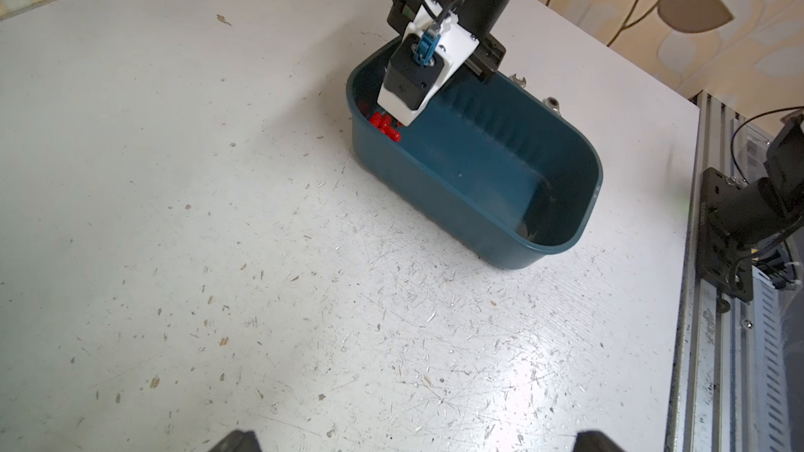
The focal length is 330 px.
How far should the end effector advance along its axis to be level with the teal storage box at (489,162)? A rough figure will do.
33 cm.

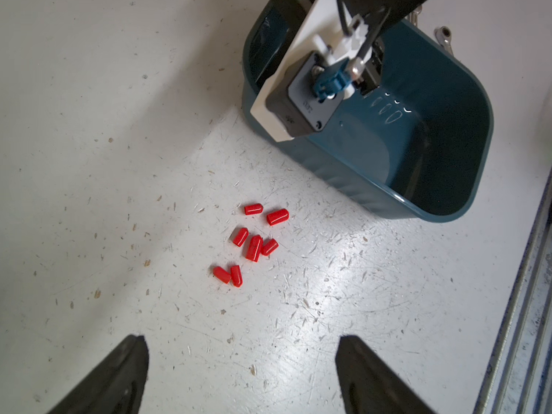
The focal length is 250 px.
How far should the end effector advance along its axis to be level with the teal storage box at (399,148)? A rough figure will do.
23 cm.

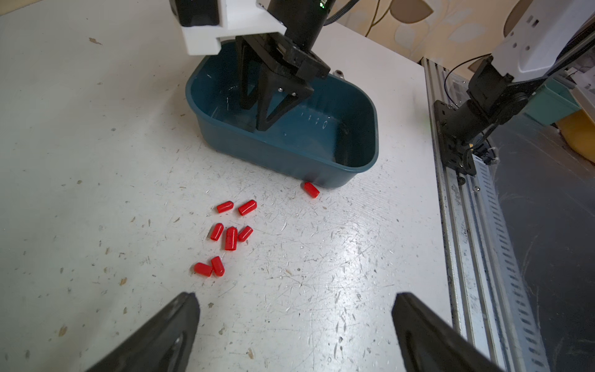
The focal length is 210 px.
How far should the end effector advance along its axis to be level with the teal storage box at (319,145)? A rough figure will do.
26 cm.

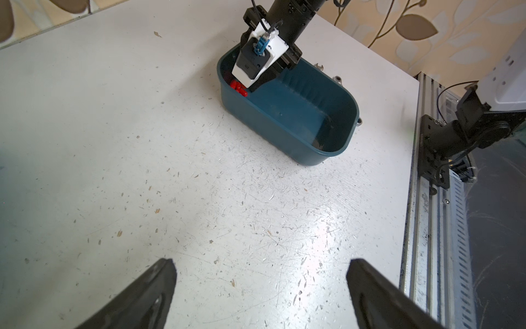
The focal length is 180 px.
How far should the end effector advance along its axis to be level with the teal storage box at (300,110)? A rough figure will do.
33 cm.

